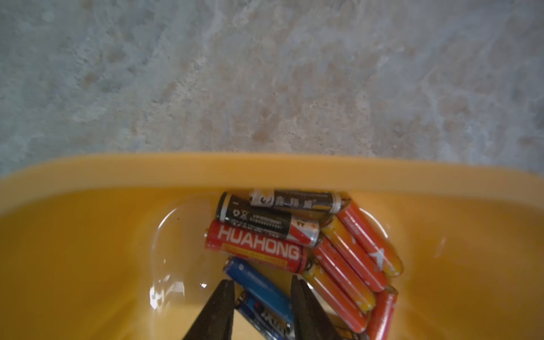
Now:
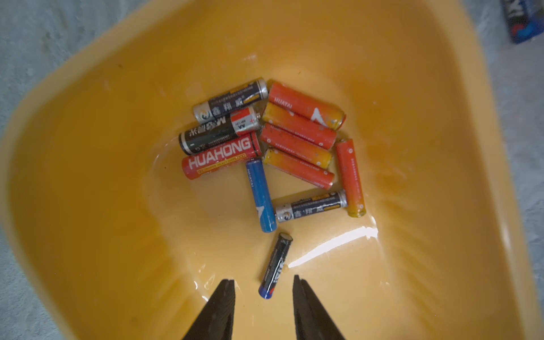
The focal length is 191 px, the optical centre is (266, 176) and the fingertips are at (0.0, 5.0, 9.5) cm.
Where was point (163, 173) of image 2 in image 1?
[173, 223]
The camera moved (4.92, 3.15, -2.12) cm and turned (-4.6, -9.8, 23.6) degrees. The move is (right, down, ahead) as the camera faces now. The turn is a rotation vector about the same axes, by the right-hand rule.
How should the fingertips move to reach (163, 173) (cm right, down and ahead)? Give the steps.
Match in image 1: (173, 223)
Lens distortion: small
Without the rotation = (173, 223) rotated by (4.6, 9.8, -23.6) degrees = (232, 230)
Parallax in x = 232 - 163 = 69 px
Pixels from centre = 232 - 266 = -34 px
Depth = (focal length * move right - pixels from centre * move ahead) / parallax = (191 * 4.92 - (-34) * (-2.12)) / 69 = (939.72 - 72.08) / 69 = 867.64 / 69 = 12.6 cm
Right of the camera = (x - centre x) * depth / focal length = (163 - 266) * 12.6 / 191 = -6.8 cm
Down from the camera = (y - centre y) * depth / focal length = (173 - 176) * 12.6 / 191 = -0.2 cm
From the fingertips = (right, down, depth) - fingertips = (-6.8, -0.2, 12.6) - (0.0, 5.0, 9.5) = (-6.8, -5.2, 3.1) cm
Is that point where the fingertips would close? no
